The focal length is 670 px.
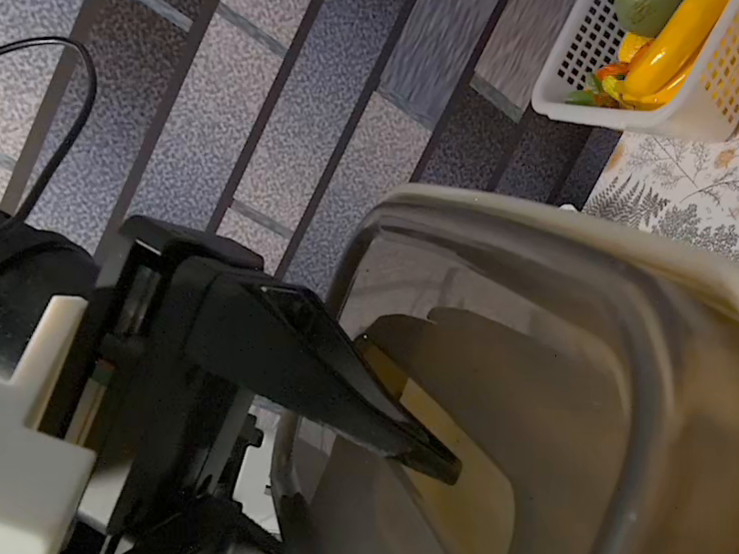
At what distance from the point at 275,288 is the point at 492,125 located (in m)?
0.672

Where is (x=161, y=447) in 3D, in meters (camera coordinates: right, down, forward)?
(-0.053, 0.043, 0.180)

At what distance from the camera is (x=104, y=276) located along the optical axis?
175 millimetres

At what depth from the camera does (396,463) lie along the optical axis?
0.167 meters

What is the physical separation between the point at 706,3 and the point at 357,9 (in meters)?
0.337

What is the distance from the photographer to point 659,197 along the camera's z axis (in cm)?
68.7

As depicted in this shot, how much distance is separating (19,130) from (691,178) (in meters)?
0.633

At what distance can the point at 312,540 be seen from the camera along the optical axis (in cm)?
18.2

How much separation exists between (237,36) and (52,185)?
21.8cm

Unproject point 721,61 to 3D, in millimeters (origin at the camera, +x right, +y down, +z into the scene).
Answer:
(312, -174, 583)

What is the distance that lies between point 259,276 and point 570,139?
73.2 centimetres

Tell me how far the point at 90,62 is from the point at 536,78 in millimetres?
460

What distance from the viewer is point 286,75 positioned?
0.725m

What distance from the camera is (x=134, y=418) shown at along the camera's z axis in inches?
6.76

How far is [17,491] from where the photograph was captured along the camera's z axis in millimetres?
105

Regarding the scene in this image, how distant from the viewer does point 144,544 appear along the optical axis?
7.06 inches

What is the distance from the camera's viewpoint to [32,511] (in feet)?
0.337

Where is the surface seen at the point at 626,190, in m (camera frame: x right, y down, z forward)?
(0.292, -0.088, 0.739)
